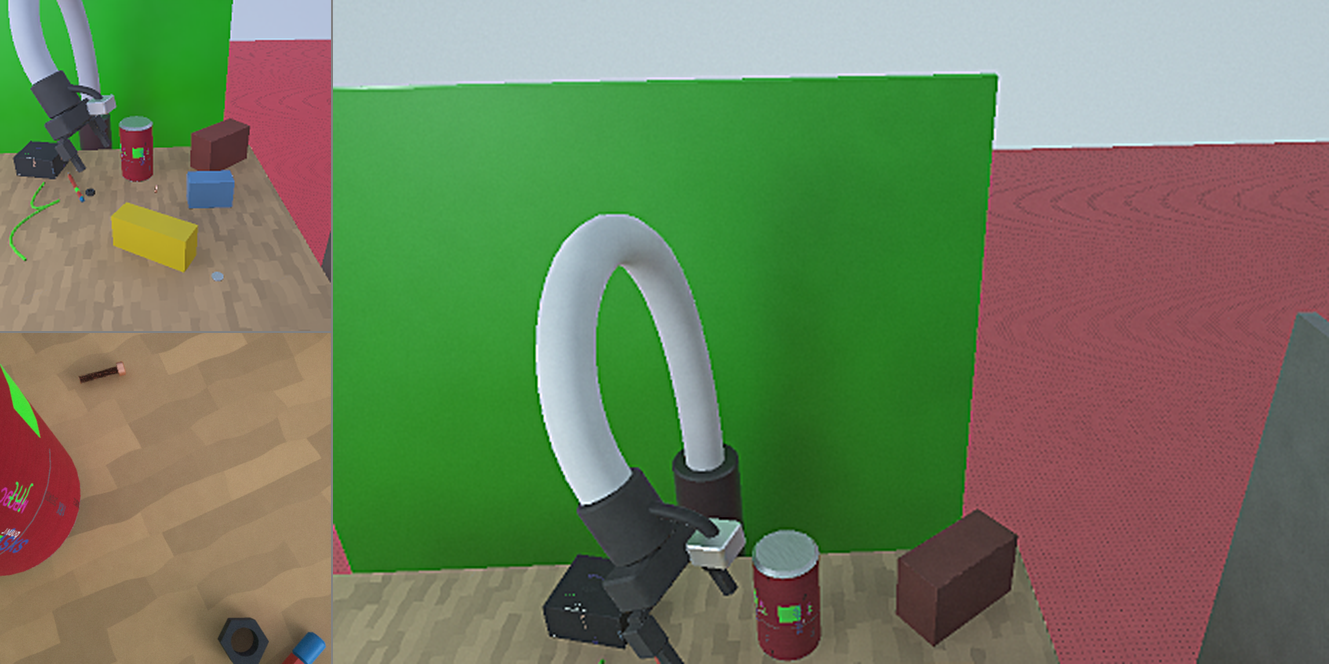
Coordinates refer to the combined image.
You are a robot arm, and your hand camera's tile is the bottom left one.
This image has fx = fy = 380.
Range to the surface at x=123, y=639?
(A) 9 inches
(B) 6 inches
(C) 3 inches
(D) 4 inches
B
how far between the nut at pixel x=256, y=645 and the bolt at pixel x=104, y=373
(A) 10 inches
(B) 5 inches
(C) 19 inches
B
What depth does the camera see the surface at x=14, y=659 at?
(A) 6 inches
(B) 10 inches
A
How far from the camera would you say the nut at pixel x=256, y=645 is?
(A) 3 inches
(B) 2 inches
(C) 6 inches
C
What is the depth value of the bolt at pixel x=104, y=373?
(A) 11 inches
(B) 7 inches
B
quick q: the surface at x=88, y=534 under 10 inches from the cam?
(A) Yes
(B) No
A
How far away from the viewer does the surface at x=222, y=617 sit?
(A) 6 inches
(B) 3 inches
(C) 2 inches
A
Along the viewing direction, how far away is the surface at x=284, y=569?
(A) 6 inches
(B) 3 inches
A
